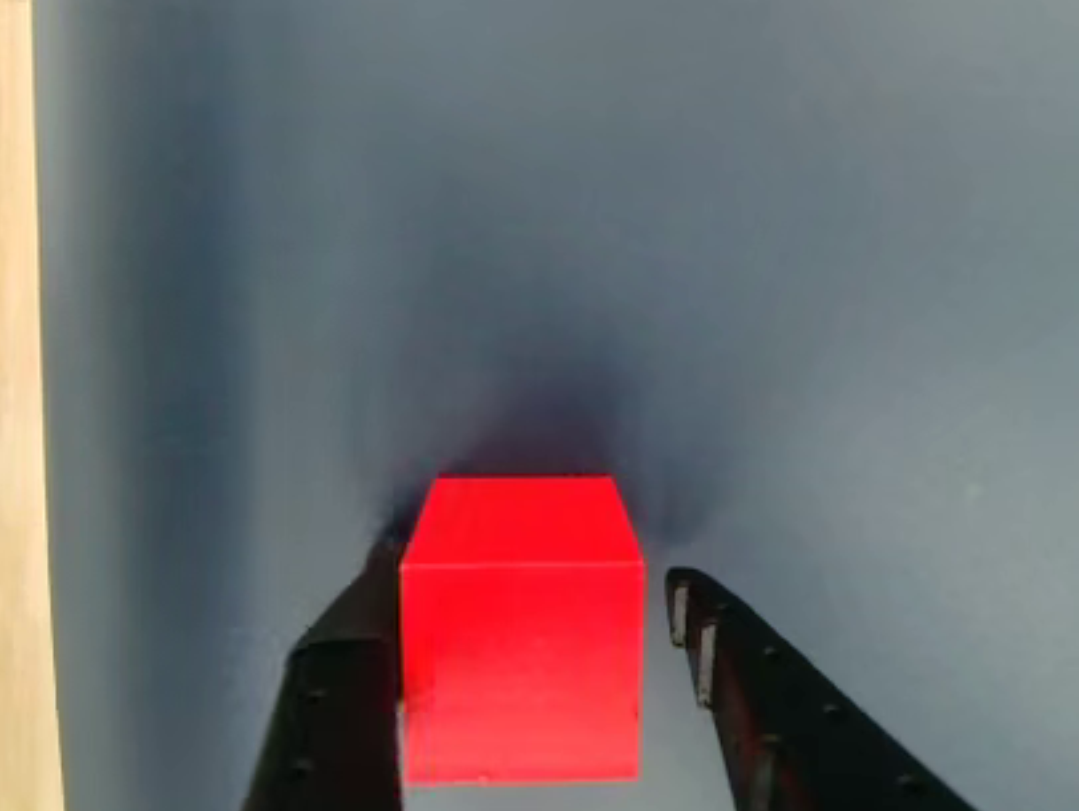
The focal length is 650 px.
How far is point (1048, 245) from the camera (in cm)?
12.9
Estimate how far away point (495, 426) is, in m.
0.132
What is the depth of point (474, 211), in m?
0.128
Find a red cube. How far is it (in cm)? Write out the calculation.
Location: (524, 623)
Endpoints: (399, 630), (644, 630)
Apparent span = 644 - 399 = 245 px
Actual span ≈ 3.5 cm
Distance = focal length * actual span / apparent span = 650 * 3.5 / 245 = 9.3 cm
